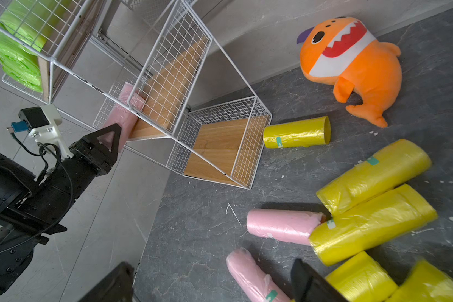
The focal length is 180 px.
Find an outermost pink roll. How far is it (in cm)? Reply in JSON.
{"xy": [270, 301], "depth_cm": 29.3}
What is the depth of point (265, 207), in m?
0.408
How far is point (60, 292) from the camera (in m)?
0.565
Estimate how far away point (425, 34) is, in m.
0.326
